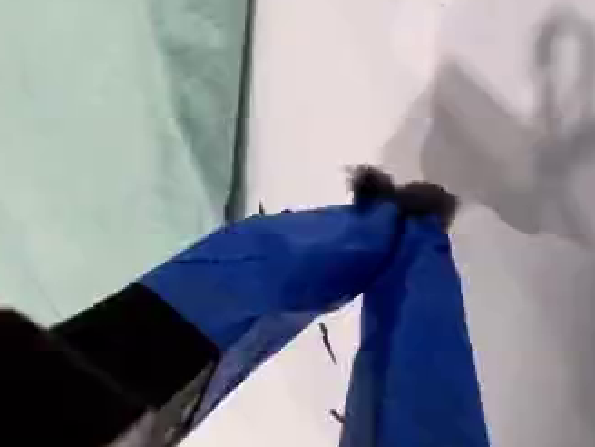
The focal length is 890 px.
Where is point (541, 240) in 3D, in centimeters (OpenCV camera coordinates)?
(4.6, 0.3, 16.4)

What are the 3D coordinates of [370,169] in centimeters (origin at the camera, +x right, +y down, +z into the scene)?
(1.6, -1.1, 18.9)

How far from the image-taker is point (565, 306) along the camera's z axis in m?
0.164

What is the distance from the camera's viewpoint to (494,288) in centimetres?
17.5

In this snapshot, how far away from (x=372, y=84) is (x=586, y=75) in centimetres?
4.7

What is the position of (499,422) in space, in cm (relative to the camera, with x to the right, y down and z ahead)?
(4.3, 4.3, 18.5)

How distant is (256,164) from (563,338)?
0.281 feet

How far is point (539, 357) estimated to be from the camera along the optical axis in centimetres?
17.2

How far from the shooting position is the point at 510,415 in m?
0.181

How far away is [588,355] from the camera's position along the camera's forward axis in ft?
0.536

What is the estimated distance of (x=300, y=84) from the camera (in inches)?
7.74

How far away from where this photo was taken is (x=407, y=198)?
0.183m

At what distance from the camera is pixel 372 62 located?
180 mm

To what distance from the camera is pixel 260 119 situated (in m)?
0.209
